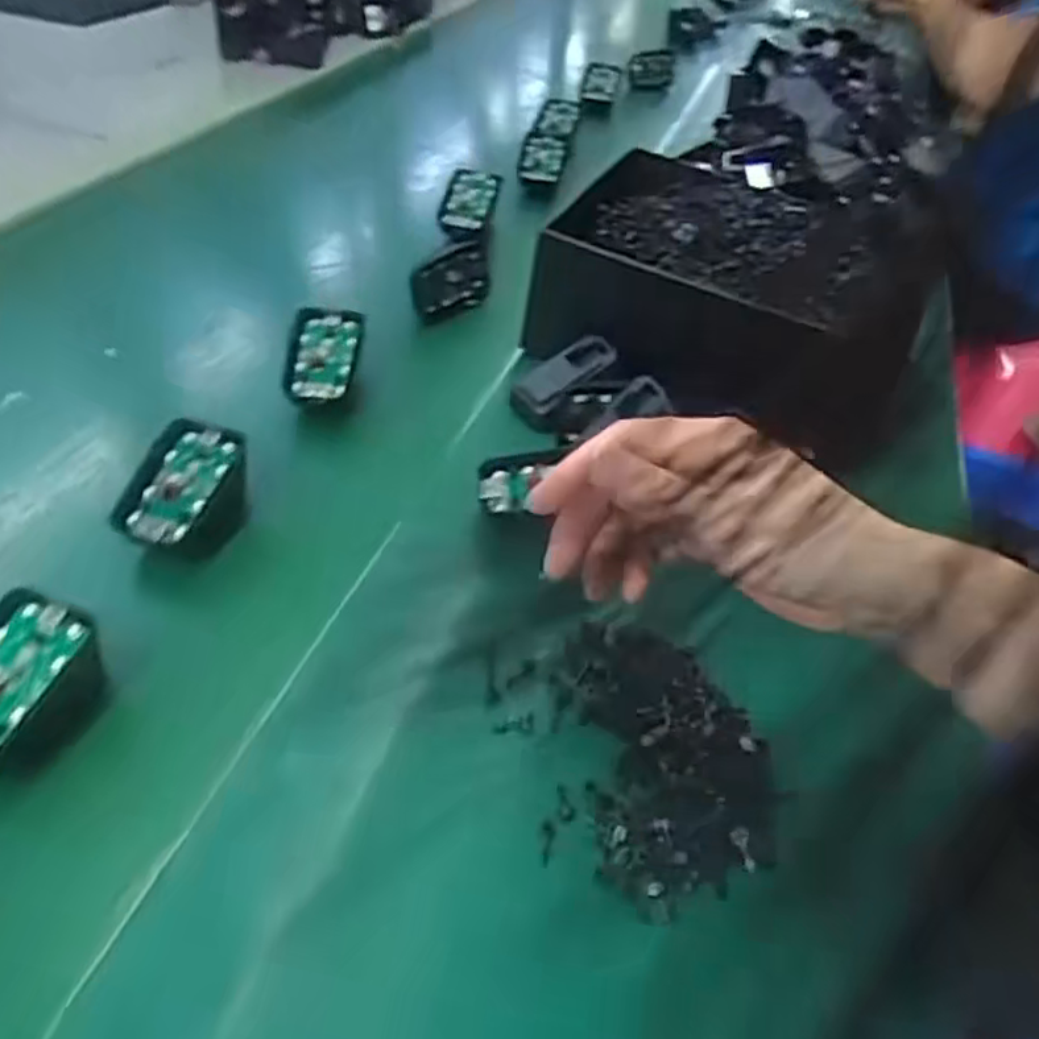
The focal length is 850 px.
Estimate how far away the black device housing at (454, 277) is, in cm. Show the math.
Endpoints: (410, 294), (489, 264)
Physical span ≈ 6.1 cm
Span in pixels = sqrt((489 - 410)^2 + (294 - 264)^2) = 85 px
Depth = focal length * physical span / span in pixels = 850 * 6.1 / 85 = 61.0 cm
